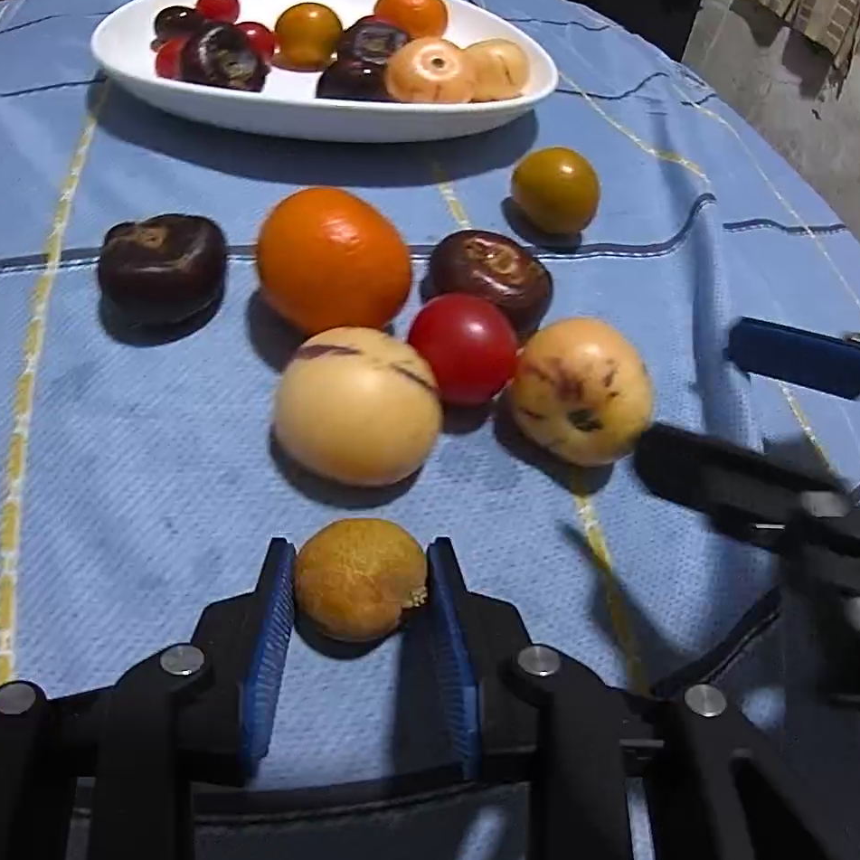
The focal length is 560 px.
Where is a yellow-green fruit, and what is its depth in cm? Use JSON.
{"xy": [555, 188], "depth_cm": 19.3}
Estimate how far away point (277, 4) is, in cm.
30.5
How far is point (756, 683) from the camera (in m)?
0.120
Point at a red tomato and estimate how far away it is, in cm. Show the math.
Pixel: (462, 346)
Edges: (438, 295), (496, 395)
Size in pixels = √((496 - 438)² + (395 - 295)²) = 116 px
Physical size ≈ 3.1 cm
Distance from the camera = focal length · physical size / size in pixels = 560 · 3.1 / 116 = 15.0 cm
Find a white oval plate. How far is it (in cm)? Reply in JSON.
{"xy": [313, 109], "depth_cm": 18.3}
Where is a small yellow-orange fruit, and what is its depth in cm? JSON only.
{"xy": [361, 589], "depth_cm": 10.6}
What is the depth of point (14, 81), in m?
0.250
